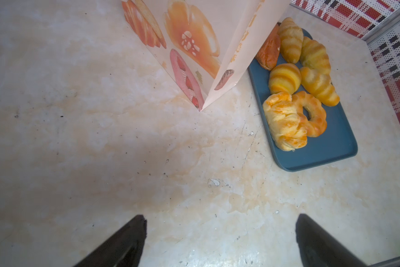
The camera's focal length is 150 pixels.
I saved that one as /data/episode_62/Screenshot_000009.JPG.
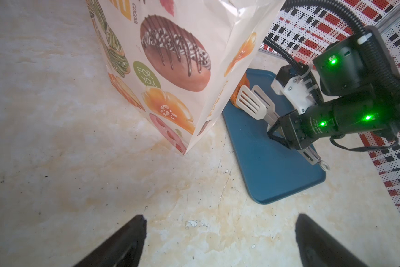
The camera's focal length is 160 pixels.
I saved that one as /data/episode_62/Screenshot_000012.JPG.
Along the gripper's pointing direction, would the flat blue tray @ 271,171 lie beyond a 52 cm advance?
no

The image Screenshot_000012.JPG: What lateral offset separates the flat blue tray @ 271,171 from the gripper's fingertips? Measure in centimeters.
12.8 cm to the right

